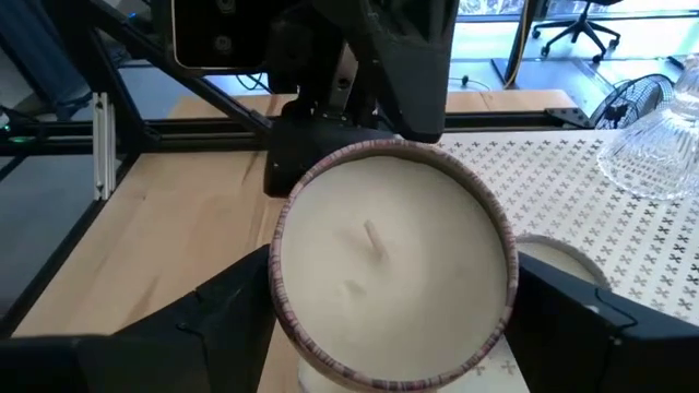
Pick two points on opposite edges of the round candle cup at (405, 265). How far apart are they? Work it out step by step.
Physical span ≈ 5.9 cm
Edge pixels: (270, 265), (517, 265)
Span in the image = 517 − 270 = 247 px
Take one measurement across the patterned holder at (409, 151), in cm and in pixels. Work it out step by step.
Physical span ≈ 6.0 cm
Edge pixels: (270, 265), (518, 265)
Span in the image = 518 − 270 = 248 px
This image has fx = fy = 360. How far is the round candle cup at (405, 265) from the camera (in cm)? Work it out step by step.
Depth = focal length × physical span / span in the image = 360 × 5.9 / 247 = 8.6 cm
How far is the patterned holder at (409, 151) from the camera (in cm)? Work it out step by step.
Depth = focal length × physical span / span in the image = 360 × 6.0 / 248 = 8.7 cm
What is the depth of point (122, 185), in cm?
52.2
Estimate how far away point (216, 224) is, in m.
0.46
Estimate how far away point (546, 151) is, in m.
0.31
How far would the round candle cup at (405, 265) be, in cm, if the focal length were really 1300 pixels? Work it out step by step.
Depth = focal length × physical span / span in the image = 1300 × 5.9 / 247 = 31.1 cm
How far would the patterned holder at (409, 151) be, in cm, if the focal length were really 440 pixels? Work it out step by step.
Depth = focal length × physical span / span in the image = 440 × 6.0 / 248 = 10.6 cm
